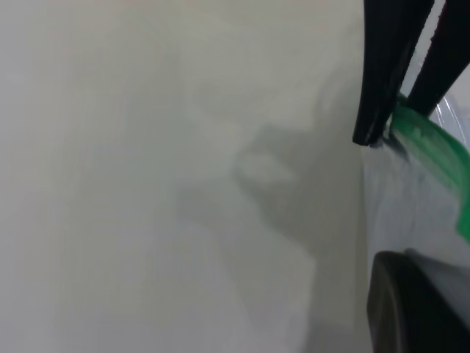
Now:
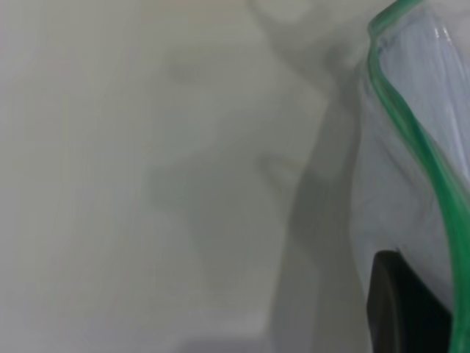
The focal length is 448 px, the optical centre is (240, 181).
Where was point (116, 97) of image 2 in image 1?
[156, 154]
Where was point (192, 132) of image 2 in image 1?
[226, 179]
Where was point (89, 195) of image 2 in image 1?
[139, 245]
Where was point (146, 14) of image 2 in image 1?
[176, 76]
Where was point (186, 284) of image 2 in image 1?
[234, 321]
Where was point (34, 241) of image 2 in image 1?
[95, 292]
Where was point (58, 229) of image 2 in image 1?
[114, 279]
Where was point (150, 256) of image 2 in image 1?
[198, 297]
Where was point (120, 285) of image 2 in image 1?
[173, 327]
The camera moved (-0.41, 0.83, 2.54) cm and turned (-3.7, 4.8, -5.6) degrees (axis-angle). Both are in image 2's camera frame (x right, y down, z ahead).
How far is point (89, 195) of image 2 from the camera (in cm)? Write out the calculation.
Same point in image 1: (139, 245)
Lens distortion: small
Corrected for the turn = (139, 245) rotated by (3.7, -4.8, 5.6) degrees = (95, 205)
Parallax in y = 205 - 195 = 10 px
Pixels from centre = 205 - 181 = 24 px
Depth = (focal length * move down - pixels from centre * move ahead) / parallax = (448 * 0.83 - 24 * 2.54) / 10 = (371.84 - 60.96) / 10 = 310.88 / 10 = 31.1 cm
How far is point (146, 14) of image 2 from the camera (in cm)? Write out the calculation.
Same point in image 1: (176, 76)
Lens distortion: small
Corrected for the turn = (176, 76) rotated by (3.7, -4.8, 5.6) degrees = (148, 35)
Parallax in y = 35 - 14 = 21 px
Pixels from centre = 35 - 181 = -146 px
Depth = (focal length * move down - pixels from centre * move ahead) / parallax = (448 * 0.83 - (-146) * 2.54) / 21 = (371.84 - (-370.84)) / 21 = 742.68 / 21 = 35.4 cm
